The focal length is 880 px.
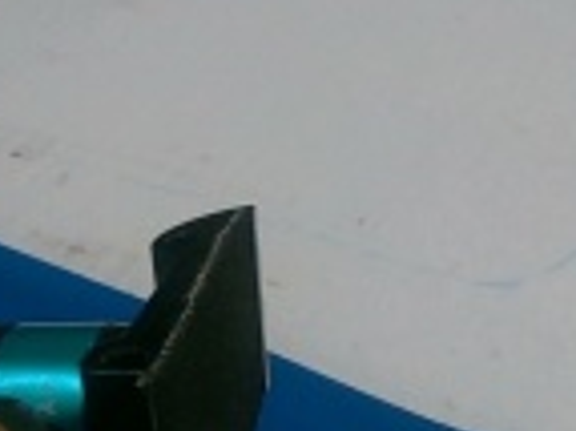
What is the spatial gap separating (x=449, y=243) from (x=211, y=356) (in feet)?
0.68

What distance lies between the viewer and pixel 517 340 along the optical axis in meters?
0.25

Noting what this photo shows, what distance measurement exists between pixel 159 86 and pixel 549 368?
0.746 feet

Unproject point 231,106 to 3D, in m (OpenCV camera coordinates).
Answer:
(-0.022, -0.045, 0.376)

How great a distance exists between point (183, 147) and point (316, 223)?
78mm

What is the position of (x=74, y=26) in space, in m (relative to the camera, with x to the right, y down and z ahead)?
(-0.103, -0.093, 0.457)

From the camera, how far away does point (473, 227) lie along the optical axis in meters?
0.29

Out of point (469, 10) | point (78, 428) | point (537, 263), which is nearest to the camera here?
point (78, 428)

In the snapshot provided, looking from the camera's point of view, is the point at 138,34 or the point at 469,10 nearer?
the point at 469,10

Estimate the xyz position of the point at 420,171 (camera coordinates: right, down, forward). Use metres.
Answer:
(0.049, -0.016, 0.320)

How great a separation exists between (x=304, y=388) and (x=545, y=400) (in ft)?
0.22

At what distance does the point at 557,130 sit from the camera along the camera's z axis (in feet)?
1.06

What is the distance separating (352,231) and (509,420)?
0.311 ft

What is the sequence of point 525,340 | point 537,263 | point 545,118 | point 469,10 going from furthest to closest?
point 469,10
point 545,118
point 537,263
point 525,340

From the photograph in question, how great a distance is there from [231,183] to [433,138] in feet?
0.26

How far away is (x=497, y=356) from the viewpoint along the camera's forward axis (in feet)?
0.81

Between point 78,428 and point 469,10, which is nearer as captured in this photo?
point 78,428

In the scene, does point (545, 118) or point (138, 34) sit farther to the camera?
point (138, 34)

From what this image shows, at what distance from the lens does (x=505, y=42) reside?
0.38 m

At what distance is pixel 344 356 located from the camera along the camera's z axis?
259mm

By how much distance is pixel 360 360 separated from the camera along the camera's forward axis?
0.26m

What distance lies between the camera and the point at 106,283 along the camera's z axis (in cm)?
30.4

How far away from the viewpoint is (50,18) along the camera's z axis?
18.48 inches
